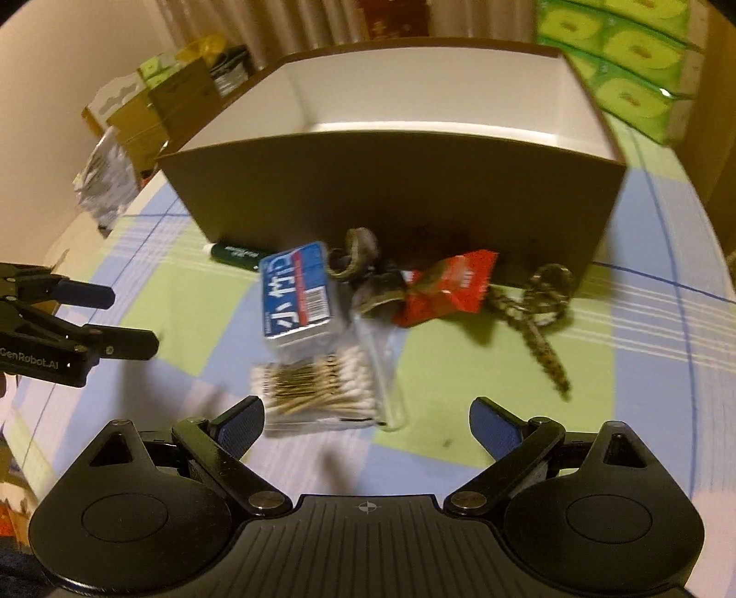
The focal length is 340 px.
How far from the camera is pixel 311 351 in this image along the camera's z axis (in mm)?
207

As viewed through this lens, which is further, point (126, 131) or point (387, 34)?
point (126, 131)

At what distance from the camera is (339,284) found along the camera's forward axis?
21.6 cm

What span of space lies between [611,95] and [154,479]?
1.954ft

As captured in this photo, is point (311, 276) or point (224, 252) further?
point (224, 252)

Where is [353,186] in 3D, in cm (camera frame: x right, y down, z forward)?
(-0.9, -8.4, 20.5)

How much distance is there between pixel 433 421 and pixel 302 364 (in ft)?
0.27

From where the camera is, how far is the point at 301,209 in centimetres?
23.8

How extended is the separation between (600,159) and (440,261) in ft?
0.40

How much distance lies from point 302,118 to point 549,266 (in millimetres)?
392

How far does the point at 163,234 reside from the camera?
368mm

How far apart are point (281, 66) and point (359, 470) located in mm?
454

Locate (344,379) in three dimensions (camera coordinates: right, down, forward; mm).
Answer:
(-13, 33, 193)

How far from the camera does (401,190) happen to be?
0.20m

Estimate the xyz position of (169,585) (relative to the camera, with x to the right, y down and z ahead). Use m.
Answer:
(-0.029, 0.038, 0.033)

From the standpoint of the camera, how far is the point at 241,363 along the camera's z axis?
24.2 cm

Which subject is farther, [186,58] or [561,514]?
[186,58]

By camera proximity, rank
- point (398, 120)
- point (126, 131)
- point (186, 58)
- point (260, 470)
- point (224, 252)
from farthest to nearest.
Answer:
point (186, 58), point (126, 131), point (398, 120), point (224, 252), point (260, 470)

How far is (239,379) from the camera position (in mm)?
234

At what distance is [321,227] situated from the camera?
249mm

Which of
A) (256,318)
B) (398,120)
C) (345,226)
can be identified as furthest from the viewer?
(398,120)

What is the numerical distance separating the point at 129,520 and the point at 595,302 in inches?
10.86

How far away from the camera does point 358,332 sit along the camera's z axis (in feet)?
0.71
